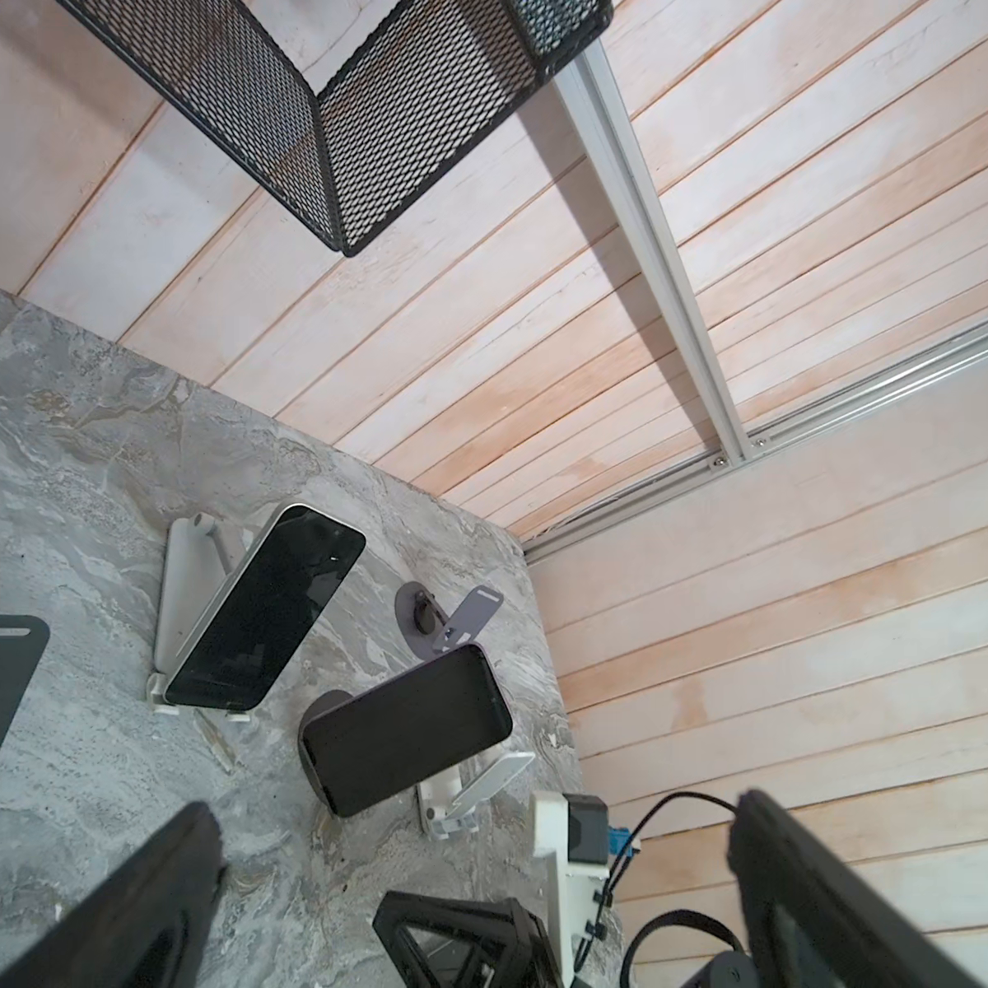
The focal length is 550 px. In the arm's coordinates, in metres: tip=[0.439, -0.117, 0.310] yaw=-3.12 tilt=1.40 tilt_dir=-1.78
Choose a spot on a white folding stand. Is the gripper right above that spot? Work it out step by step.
White folding stand: at (196, 570)
Where the gripper would land: left of the image
Offset right in the image: about 0.043 m
Offset up in the image: about 0.234 m
Image right, in the arm's axes = (cos(yaw), sin(yaw)) = (cos(-3.12), sin(-3.12)) = (-1.000, -0.022)
Image up, in the arm's axes = (-sin(yaw), cos(yaw)) = (0.022, -1.000)
Move = offset right * image right + offset up * image up = 0.043 * (-1.000, -0.022) + 0.234 * (0.022, -1.000) = (-0.038, -0.235) m
Target = tip + move = (0.439, -0.117) + (-0.038, -0.235) = (0.401, -0.352) m
Distance to move = sqrt((-0.038)^2 + (-0.235)^2) = 0.238 m
Lined up (within 0.02 m)? 0.238 >= 0.02, so no
